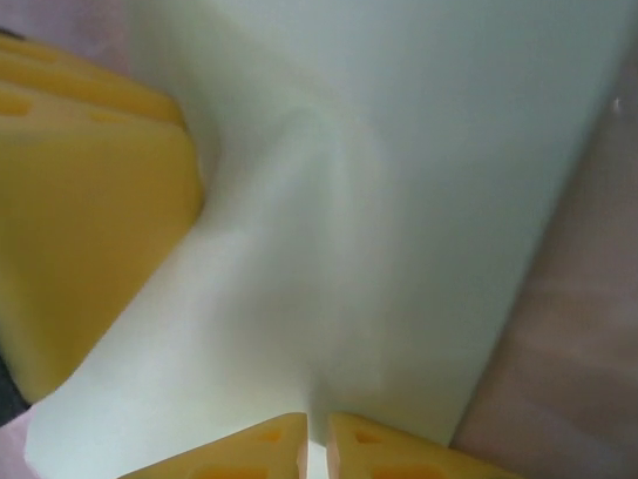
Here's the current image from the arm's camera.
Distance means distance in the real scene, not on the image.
distance from the spot at pixel (255,207) to the spot at pixel (608,445) is roughly 6.5 centimeters
In this image, the depth of the spot at pixel (608,445) is roughly 6.0 centimeters.
Measured from the camera, the spot at pixel (255,207) is 8.4 centimeters away.
